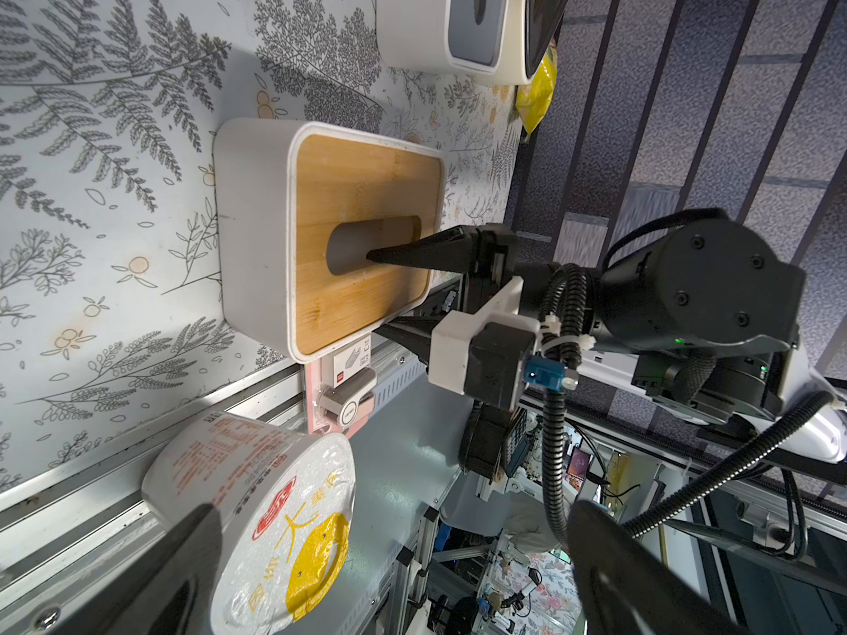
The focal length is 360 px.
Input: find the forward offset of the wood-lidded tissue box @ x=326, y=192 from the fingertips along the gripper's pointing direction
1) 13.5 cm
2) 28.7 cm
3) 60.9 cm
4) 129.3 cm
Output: 1
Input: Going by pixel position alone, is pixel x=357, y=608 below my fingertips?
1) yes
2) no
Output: 1
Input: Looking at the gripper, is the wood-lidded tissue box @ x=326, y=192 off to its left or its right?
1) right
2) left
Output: 2
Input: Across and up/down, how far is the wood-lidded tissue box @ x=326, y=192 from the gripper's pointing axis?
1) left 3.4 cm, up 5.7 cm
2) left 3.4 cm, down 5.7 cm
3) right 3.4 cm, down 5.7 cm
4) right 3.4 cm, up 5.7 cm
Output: 1
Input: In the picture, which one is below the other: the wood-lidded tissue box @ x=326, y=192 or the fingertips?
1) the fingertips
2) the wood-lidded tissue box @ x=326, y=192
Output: 1
